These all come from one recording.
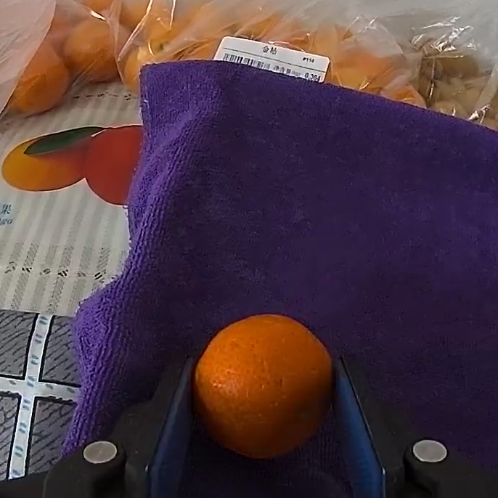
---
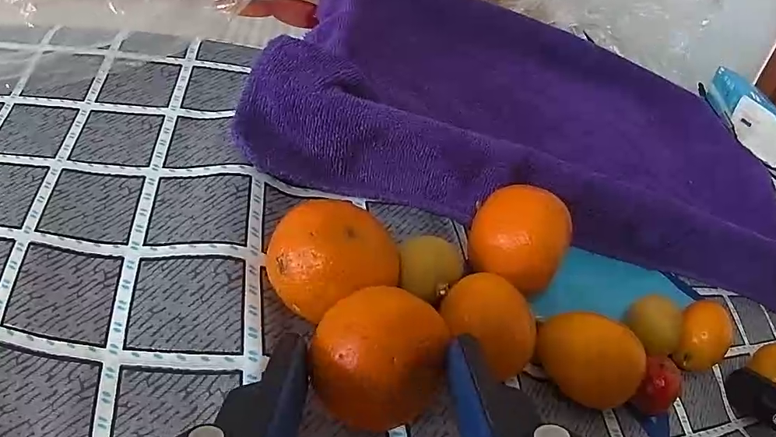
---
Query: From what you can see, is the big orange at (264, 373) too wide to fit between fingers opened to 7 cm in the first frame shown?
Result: no
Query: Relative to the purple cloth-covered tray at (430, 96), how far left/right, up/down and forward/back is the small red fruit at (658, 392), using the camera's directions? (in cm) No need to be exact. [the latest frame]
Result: right: 7 cm, down: 13 cm, back: 11 cm
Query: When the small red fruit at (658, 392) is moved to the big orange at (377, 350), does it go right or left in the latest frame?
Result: left
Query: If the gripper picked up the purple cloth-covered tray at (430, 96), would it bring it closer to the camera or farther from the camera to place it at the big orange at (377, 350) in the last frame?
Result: closer
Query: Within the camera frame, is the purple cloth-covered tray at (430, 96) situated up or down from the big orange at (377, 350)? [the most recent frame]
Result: up
